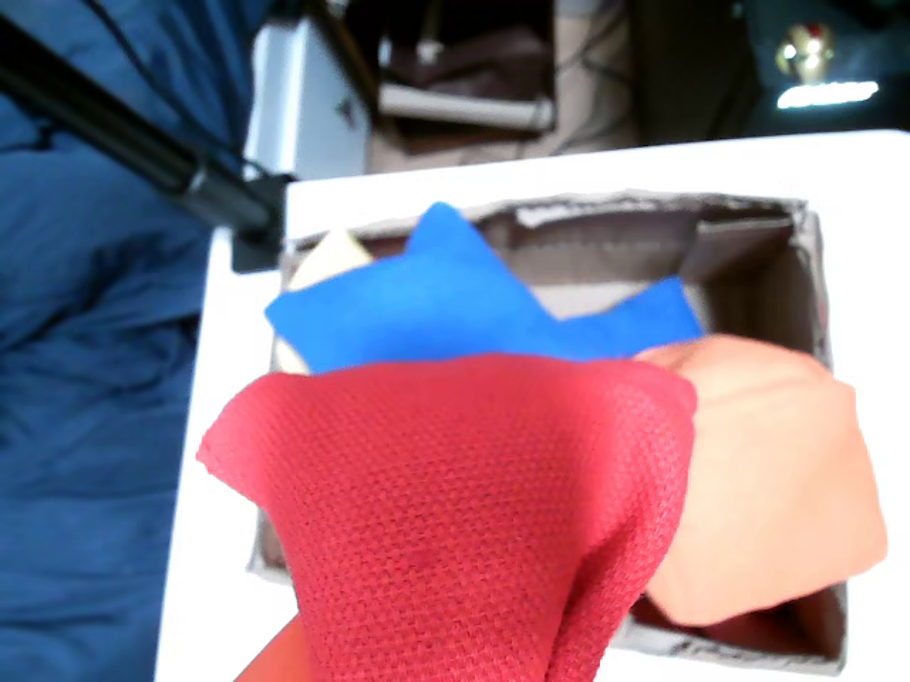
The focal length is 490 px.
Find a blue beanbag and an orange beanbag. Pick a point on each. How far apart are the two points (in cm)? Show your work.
Blue beanbag: pixel (455, 291), depth ≈ 16.1 cm
Orange beanbag: pixel (768, 485), depth ≈ 12.0 cm
Difference across the image ≈ 9.1 cm
Depth difference = 16.1 - 12.0 = 4.1 cm
Straight-line distance = sqrt(difference across the image^2 + depth difference^2) = sqrt(9.1^2 + 4.1^2) = 10.0 cm
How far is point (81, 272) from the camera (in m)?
0.371
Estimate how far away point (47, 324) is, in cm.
38.2
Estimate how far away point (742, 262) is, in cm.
18.9
